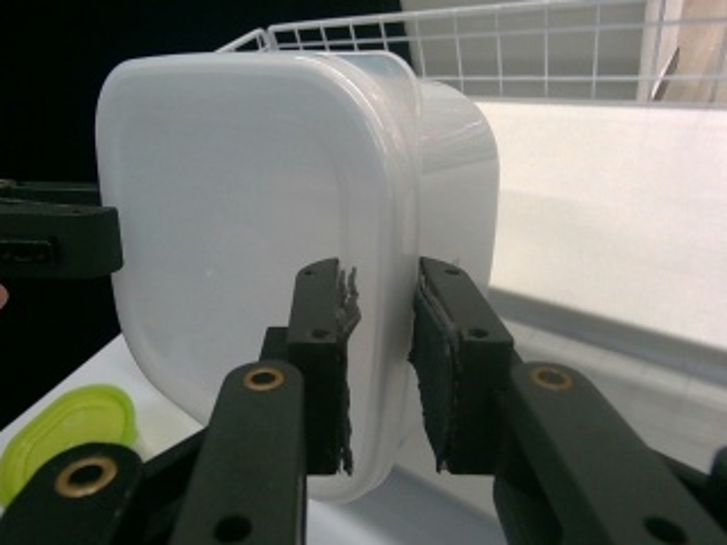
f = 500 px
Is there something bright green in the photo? Yes, there is a bright green object at the lower left.
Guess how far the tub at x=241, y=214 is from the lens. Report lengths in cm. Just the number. 14.4
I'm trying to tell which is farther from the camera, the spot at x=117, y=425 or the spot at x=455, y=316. spot at x=117, y=425
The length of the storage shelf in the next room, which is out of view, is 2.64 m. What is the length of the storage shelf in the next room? The storage shelf in the next room is 2.64 m long.
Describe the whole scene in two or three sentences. A dark gripper with worn, ragged pads is positioned around the edge of a translucent white plastic container with a lid. A bright green rounded item sits on a white surface at the lower left, and white wire mesh runs along the top. The background at the upper left is very dark.
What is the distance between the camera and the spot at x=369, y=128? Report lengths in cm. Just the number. 9.5
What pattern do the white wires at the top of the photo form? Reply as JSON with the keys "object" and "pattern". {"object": "white wires", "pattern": "grid"}
